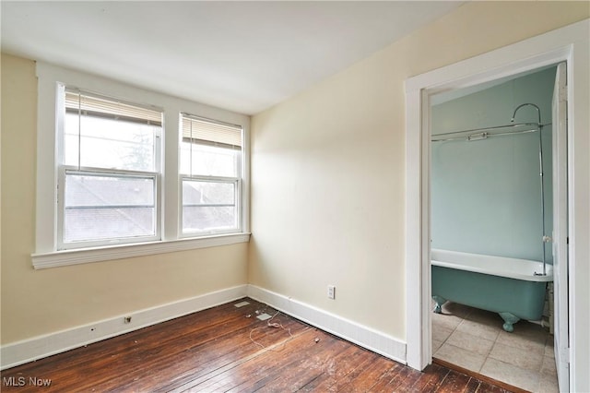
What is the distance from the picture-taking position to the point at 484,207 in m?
3.45

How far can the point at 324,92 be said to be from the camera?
271 centimetres

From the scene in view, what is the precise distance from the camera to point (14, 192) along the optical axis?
2115mm

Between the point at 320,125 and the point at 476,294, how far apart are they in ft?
7.50

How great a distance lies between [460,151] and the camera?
3686 millimetres

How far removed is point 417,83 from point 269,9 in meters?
1.12

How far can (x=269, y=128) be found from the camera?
132 inches

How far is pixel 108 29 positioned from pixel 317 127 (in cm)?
175

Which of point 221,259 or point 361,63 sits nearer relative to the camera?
point 361,63

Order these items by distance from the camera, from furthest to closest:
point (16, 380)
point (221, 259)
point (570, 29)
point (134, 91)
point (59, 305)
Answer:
point (221, 259)
point (134, 91)
point (59, 305)
point (16, 380)
point (570, 29)

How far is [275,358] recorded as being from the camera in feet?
7.11

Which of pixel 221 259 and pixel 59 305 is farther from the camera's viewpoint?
pixel 221 259

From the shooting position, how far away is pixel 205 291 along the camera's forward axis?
3.16 metres

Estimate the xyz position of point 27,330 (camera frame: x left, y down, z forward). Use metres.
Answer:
(2.00, 1.00, 2.14)

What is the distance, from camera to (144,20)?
1.78 m

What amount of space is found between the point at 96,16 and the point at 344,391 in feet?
9.02

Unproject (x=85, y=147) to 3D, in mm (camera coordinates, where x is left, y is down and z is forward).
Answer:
(1784, -420, 2438)

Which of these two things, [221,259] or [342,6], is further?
[221,259]

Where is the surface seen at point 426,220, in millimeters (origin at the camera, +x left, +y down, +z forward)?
(-937, 168, 2043)

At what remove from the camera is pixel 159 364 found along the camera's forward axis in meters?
2.08

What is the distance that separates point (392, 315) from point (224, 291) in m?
1.94

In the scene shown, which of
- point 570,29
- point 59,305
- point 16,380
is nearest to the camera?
point 570,29

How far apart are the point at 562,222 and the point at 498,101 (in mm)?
2407
